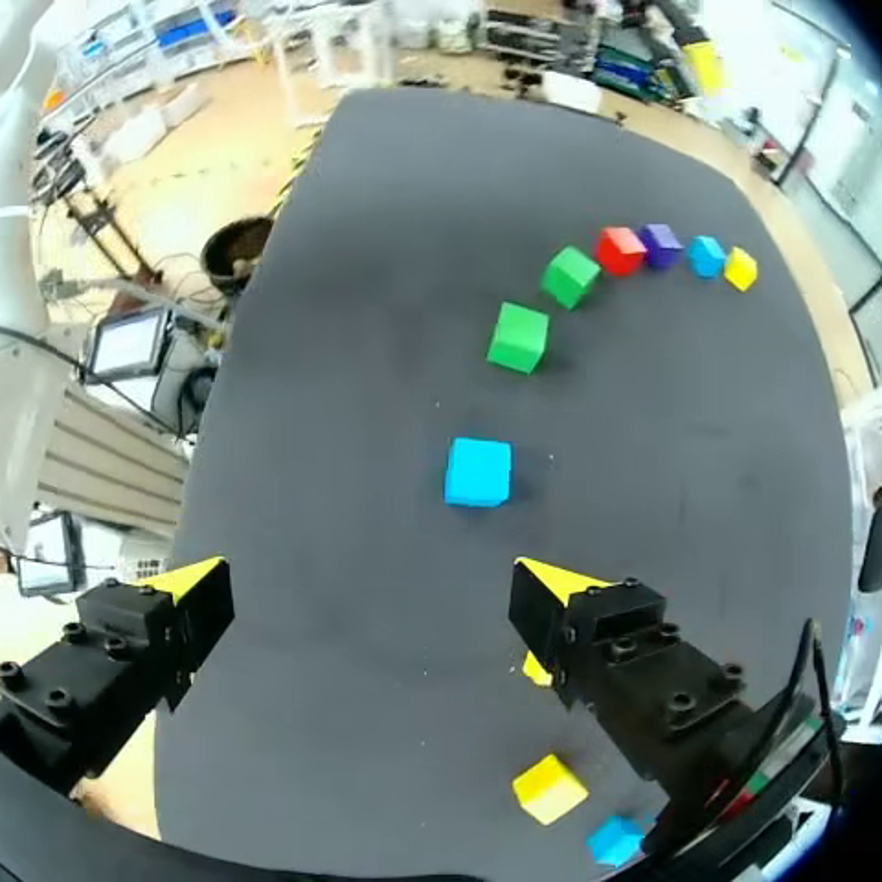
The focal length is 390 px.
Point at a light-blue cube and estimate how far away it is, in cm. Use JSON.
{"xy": [480, 463], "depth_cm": 18.8}
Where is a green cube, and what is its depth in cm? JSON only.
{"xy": [522, 329], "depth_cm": 21.5}
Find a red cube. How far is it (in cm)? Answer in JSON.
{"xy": [620, 248], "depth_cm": 24.3}
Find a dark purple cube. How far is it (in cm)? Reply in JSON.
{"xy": [664, 248], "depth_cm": 24.6}
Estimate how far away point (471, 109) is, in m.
0.357
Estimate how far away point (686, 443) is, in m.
0.213
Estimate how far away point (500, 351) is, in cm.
22.6
